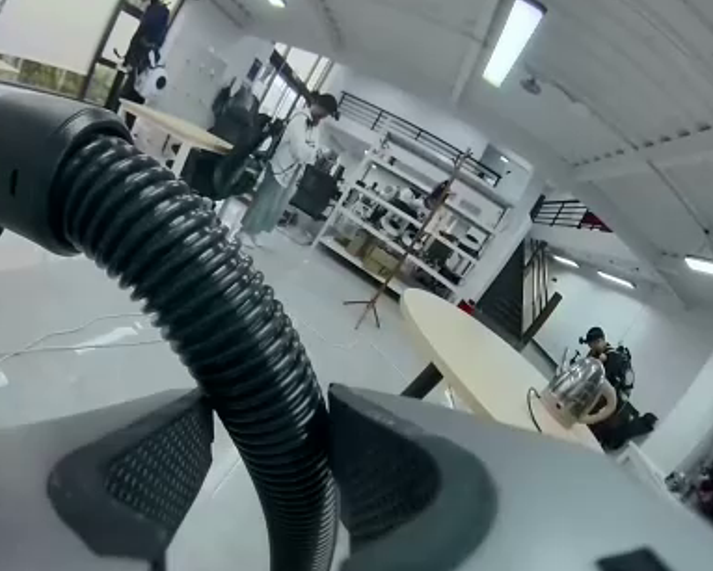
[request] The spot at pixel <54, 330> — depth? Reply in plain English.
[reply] 0.702 meters.
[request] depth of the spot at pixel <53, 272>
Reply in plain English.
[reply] It's about 0.861 meters away.
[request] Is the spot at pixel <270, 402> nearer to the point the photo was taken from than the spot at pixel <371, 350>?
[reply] Yes.
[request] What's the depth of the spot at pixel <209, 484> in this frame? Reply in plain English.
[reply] Approximately 0.785 meters.
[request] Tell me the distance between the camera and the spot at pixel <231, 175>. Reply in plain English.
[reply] It's about 2.007 meters away.
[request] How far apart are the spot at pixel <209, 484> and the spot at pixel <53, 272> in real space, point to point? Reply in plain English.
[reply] It's about 1.233 meters.
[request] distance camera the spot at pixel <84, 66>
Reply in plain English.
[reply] 1.826 meters or so.
